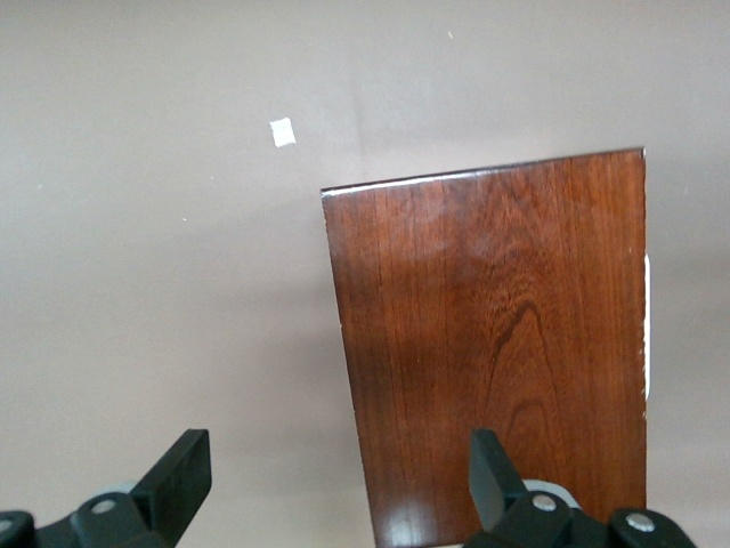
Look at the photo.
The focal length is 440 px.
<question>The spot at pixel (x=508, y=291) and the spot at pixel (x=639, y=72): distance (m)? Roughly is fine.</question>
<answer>0.37</answer>
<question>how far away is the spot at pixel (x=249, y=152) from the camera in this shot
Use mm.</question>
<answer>542</answer>
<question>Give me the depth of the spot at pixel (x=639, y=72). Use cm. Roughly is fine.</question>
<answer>52</answer>
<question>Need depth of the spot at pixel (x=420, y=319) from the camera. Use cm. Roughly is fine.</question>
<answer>37</answer>
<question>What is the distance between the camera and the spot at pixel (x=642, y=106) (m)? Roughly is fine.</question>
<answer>0.53</answer>
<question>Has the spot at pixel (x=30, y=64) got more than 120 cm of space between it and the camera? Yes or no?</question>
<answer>No.</answer>
